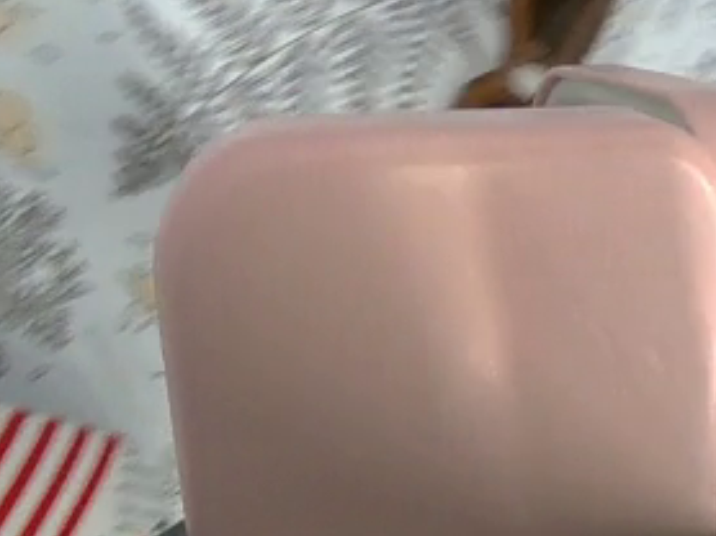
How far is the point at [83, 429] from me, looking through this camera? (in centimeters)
25.9
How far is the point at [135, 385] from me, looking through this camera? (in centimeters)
29.5
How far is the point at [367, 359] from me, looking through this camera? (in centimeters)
11.7
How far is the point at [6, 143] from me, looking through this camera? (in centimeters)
27.8
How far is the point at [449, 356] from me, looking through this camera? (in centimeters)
11.7
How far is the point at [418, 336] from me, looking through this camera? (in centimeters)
11.6
